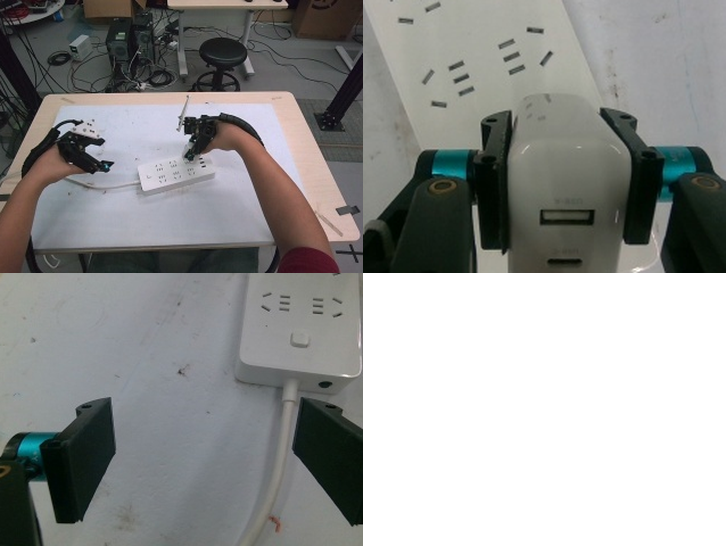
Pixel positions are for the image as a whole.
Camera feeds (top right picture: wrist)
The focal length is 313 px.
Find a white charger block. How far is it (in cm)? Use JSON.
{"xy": [564, 190], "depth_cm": 8.3}
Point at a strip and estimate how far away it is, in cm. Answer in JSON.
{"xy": [455, 66], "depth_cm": 14.4}
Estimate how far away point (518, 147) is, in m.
0.081
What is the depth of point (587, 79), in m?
0.139
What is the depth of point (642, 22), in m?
0.165
